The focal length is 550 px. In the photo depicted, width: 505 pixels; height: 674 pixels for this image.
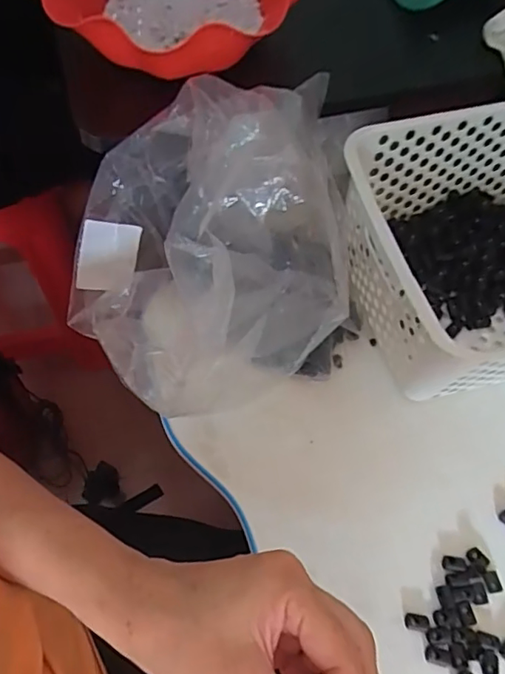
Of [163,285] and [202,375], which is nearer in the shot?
[202,375]

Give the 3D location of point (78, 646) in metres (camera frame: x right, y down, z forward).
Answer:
(-0.128, 0.228, 0.378)

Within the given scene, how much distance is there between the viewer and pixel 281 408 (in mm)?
449

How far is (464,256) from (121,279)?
0.31m

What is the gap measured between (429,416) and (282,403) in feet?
0.40

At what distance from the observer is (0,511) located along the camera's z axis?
28.7cm

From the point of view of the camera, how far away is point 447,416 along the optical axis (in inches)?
18.24

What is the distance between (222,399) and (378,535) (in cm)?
15.6

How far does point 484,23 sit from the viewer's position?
0.57 m

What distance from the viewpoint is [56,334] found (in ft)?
3.27

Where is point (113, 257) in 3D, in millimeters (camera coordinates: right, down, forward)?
(-121, -66, 474)

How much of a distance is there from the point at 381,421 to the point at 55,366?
78.2 cm

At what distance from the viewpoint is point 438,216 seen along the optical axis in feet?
1.81

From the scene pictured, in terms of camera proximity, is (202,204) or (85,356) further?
(85,356)

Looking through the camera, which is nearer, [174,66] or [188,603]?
[188,603]

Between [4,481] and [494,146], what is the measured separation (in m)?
0.49

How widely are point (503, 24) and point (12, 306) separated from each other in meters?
1.13

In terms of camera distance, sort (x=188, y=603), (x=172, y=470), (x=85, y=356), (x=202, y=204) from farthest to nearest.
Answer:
1. (x=172, y=470)
2. (x=85, y=356)
3. (x=202, y=204)
4. (x=188, y=603)

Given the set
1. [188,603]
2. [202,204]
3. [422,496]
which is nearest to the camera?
[188,603]

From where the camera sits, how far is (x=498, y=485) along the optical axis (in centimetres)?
43.8

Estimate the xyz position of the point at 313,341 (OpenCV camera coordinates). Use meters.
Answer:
(0.037, 0.005, 0.357)

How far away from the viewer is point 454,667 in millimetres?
365

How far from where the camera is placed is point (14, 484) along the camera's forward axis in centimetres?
30.9
